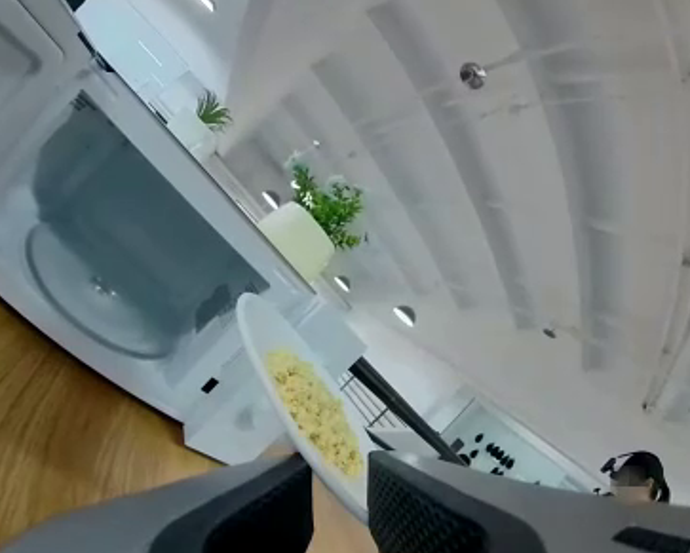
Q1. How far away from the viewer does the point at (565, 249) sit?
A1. around 3.05 metres

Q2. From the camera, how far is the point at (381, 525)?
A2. around 0.09 metres

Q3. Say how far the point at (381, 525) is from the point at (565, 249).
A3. around 4.01 metres

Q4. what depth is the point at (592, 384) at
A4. around 3.86 metres

